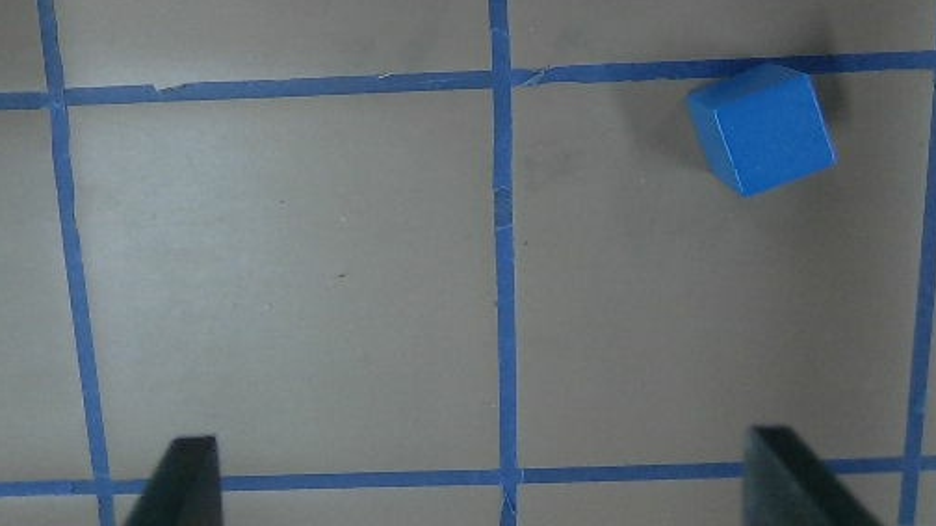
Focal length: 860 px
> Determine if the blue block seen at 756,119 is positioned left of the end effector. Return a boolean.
false
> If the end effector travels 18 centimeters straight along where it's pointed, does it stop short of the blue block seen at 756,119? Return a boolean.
true
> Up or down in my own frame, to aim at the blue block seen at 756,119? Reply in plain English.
Pointing the TCP at the blue block seen at 756,119 means moving it in the image up.
